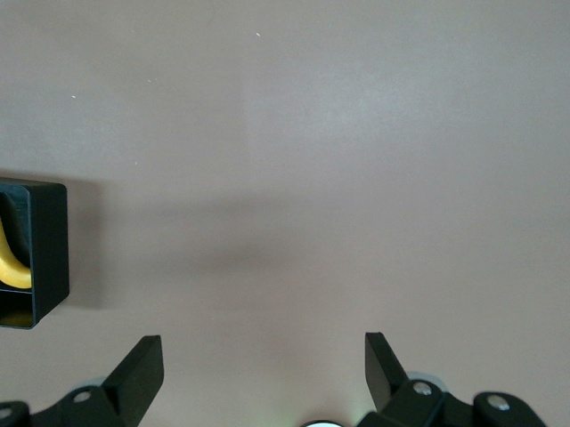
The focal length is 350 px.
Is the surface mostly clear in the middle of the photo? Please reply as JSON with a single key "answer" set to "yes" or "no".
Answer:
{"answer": "yes"}
Range to the banana seen at (11, 267)?
Answer:
60.3 centimetres.
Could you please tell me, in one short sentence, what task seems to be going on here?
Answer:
The gripper may be about to handle something on the surface, but it isn't holding anything yet and the exact task is unclear.
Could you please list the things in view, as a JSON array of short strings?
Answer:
["dark open container", "yellow curved object", "pale grey surface", "black gripper fingers", "bright white round object partly in view"]
